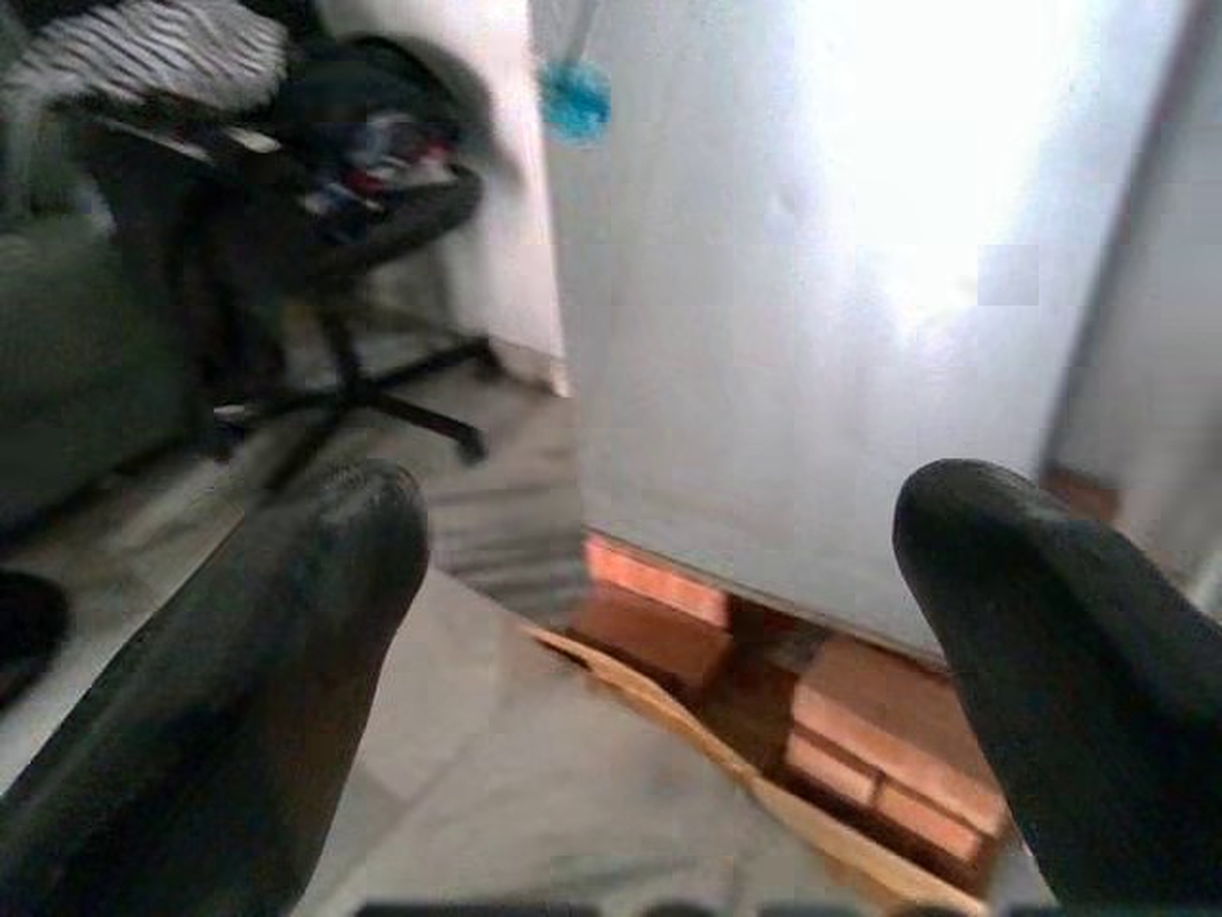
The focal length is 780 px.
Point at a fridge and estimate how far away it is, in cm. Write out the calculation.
Position in the image: (860, 325)
Edge pixels: (547, 161), (1077, 338)
Span in pixels = √((1077 − 547)² + (338 − 161)²) = 559 px
Actual span ≈ 45.0 cm
Depth = focal length × actual span / span in pixels = 780 × 45.0 / 559 = 62.8 cm
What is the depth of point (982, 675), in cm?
8.5
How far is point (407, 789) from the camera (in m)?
0.88
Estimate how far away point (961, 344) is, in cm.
58.0
